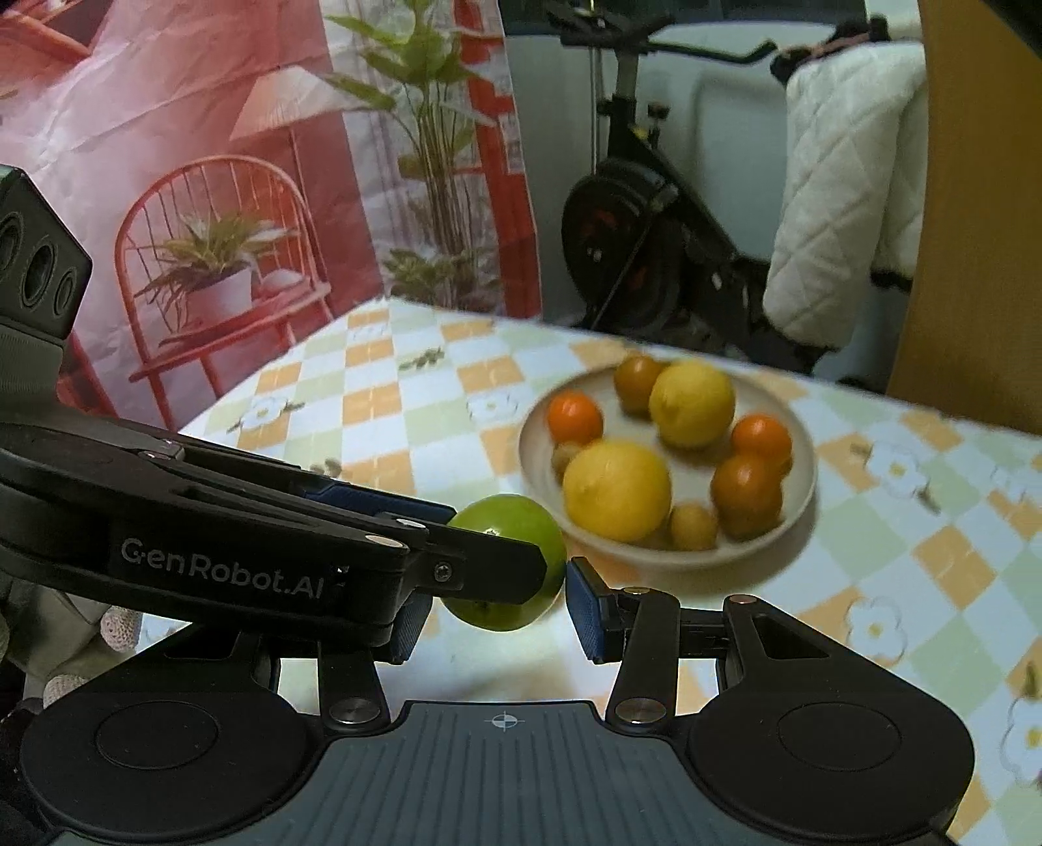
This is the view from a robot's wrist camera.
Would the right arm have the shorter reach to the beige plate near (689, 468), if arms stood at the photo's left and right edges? yes
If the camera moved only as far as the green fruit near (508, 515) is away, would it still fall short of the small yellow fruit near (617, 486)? yes
